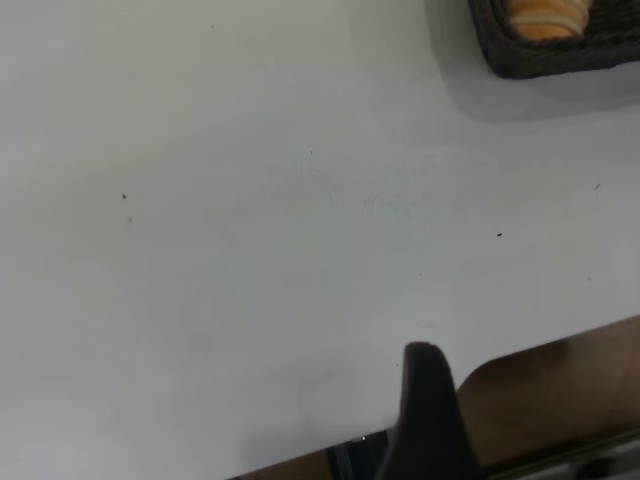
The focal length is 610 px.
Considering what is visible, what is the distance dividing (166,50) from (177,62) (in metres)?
0.015

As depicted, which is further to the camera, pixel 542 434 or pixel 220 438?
pixel 542 434

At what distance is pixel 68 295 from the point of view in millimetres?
474

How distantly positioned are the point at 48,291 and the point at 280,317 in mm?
180

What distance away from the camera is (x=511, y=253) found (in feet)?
1.551

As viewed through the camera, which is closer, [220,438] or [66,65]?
[220,438]

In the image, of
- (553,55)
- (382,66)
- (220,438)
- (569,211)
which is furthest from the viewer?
(382,66)

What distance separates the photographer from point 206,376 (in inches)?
18.00

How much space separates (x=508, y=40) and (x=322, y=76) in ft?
0.528

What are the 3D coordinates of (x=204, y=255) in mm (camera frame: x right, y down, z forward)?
(-95, 6, 478)

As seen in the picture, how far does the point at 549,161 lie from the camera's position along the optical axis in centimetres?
48.9

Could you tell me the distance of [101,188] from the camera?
0.493 metres

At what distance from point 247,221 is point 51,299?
0.160 meters

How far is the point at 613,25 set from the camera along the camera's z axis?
50.9cm

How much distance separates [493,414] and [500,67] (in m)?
0.991

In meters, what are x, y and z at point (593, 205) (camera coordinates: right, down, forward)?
(0.207, -0.033, 0.480)

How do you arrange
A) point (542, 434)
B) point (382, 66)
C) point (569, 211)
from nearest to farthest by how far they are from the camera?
point (569, 211), point (382, 66), point (542, 434)

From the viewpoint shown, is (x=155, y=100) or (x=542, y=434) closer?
(x=155, y=100)

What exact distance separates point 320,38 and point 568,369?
1060 mm

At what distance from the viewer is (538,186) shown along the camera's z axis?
1.590 ft

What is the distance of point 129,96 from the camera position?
1.674ft

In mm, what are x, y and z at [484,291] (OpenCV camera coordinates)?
(120, 34, 467)

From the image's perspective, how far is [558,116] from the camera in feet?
1.633
